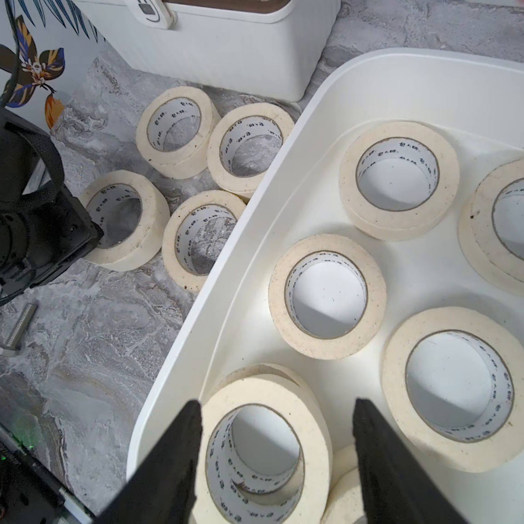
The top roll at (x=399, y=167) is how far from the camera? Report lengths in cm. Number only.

36.3

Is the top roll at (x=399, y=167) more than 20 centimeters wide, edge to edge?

No.

